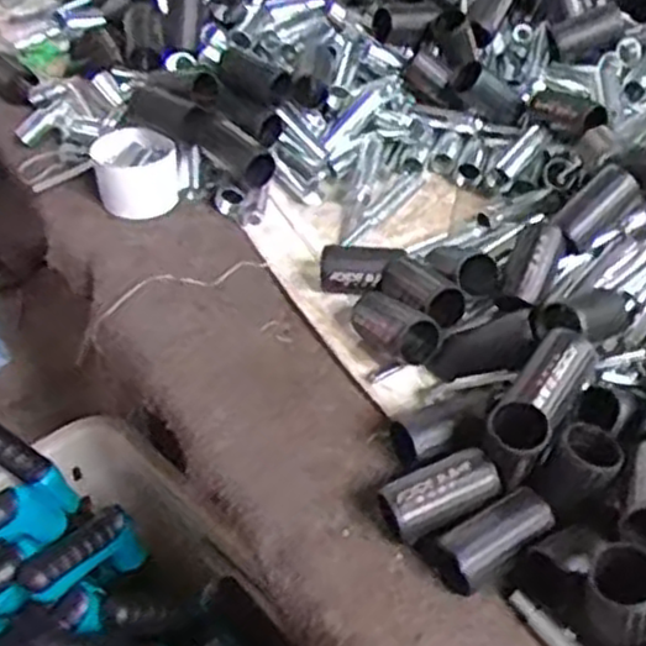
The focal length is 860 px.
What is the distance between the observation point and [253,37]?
806 mm

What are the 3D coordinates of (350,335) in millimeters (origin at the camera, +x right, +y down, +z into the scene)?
(19, 9, 603)

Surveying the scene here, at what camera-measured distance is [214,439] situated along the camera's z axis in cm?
55.0

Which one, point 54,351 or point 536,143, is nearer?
point 536,143

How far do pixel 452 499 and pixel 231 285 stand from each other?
27.1 centimetres

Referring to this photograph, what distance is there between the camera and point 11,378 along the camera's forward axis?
1.30 m

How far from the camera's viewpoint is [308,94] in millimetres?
767

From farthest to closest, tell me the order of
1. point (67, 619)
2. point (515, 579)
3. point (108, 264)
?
point (67, 619) > point (108, 264) > point (515, 579)

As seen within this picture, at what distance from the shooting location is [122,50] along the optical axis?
78.8cm

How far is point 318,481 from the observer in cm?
51.4

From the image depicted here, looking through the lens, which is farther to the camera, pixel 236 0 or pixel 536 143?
pixel 236 0

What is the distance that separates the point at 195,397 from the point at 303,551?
0.14 meters

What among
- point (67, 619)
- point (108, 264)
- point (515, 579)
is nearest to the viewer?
point (515, 579)

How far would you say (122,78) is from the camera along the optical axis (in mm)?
786

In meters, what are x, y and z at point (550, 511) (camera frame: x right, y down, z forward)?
(0.123, 0.102, 0.462)

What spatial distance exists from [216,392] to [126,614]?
29.8 centimetres

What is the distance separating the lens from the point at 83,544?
0.79 m

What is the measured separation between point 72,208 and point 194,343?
216 millimetres

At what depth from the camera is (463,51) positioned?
32.12 inches

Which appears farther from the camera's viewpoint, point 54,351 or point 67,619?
point 54,351

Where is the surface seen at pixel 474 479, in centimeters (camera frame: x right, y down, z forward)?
(8.3, 8.6, 46.9)

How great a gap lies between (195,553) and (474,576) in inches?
19.86

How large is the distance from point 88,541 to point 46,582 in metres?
0.05
